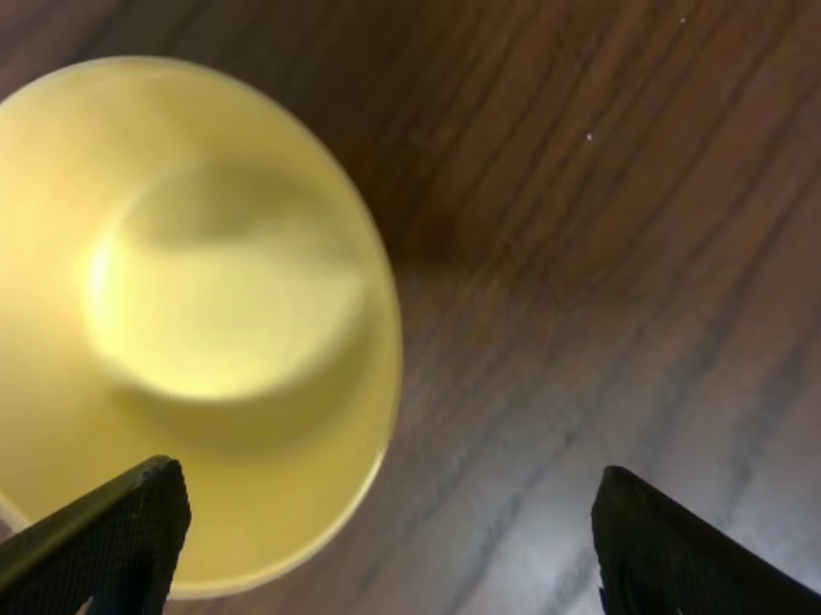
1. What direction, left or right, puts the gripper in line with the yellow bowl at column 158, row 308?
left
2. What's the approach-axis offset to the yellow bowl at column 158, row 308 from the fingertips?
8.1 cm
